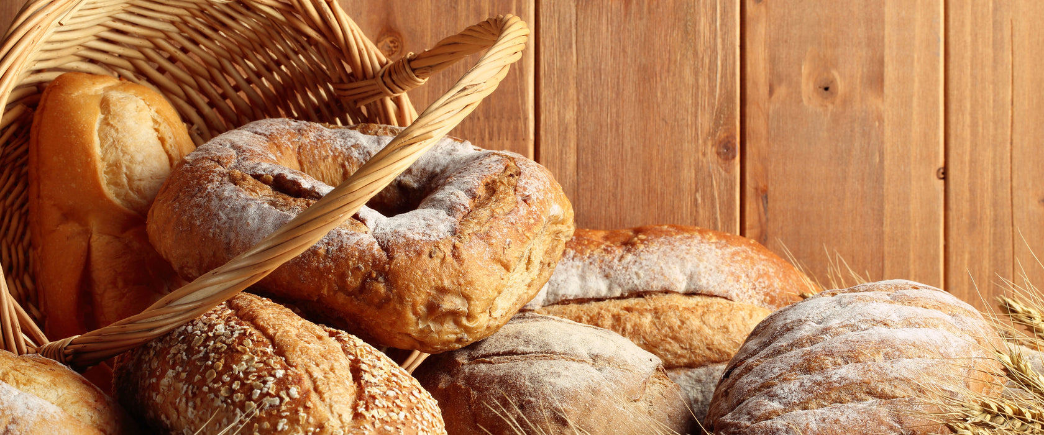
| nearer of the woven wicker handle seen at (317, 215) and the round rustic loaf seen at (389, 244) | The woven wicker handle |
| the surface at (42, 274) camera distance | 60 centimeters |
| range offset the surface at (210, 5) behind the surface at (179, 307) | 22 centimeters |
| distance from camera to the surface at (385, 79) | 65 centimeters |
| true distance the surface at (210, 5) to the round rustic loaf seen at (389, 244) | 28 centimeters |
